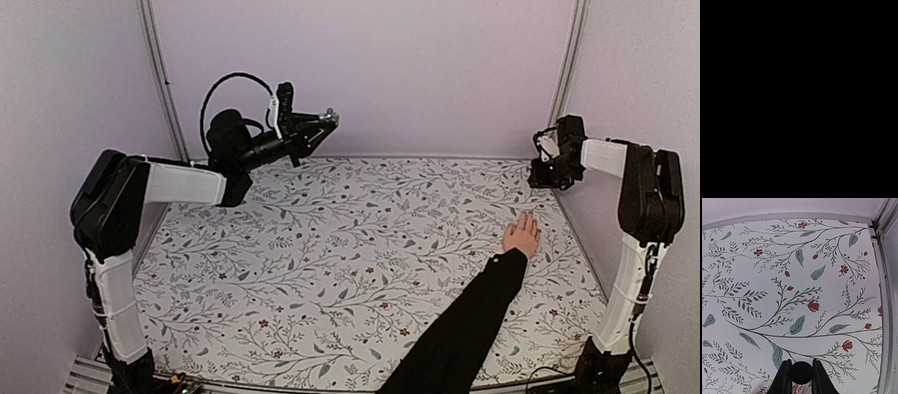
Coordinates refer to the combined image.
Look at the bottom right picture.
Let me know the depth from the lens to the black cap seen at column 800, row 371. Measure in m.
0.077 meters
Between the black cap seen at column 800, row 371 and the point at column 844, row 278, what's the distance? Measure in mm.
158 millimeters
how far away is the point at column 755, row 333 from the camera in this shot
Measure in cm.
18.8 centimeters
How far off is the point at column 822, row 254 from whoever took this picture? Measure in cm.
21.3 centimeters
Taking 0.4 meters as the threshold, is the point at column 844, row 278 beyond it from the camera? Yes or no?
No
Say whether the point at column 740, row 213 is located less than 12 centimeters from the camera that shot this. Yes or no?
No
